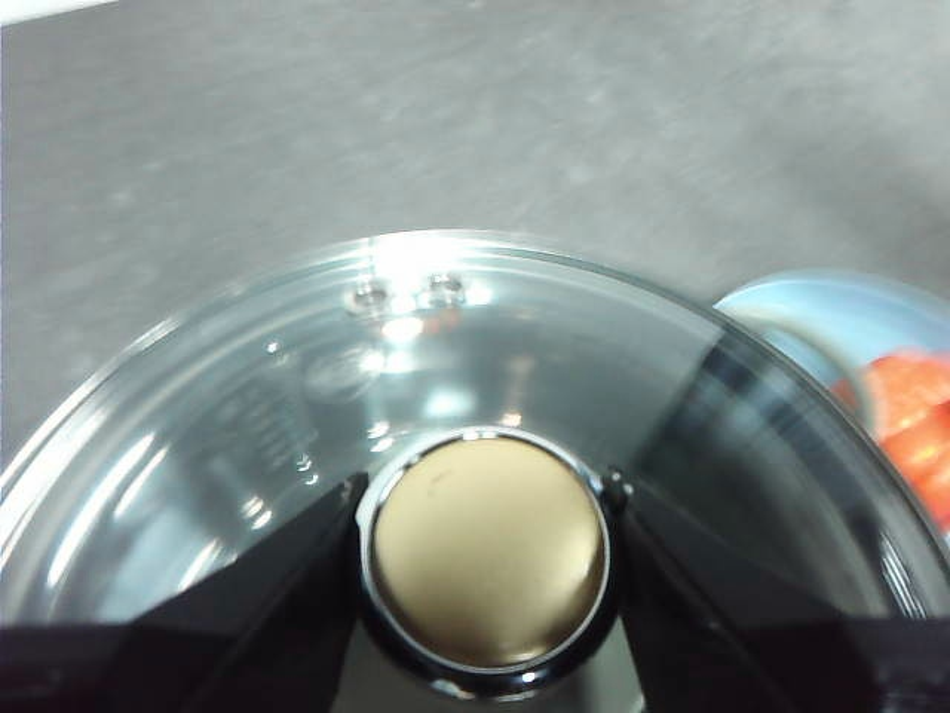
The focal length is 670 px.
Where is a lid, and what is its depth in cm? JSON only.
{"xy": [328, 370], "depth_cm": 22.8}
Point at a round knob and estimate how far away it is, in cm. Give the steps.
Location: (490, 545)
Endpoints: (373, 552), (603, 552)
Size in the image = 603 - 373 = 230 px
Real size: about 3.6 cm
Distance = focal length * real size / size in the image = 670 * 3.6 / 230 = 10.5 cm
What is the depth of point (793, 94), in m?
0.53
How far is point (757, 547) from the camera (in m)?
0.19
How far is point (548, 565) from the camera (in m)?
0.10
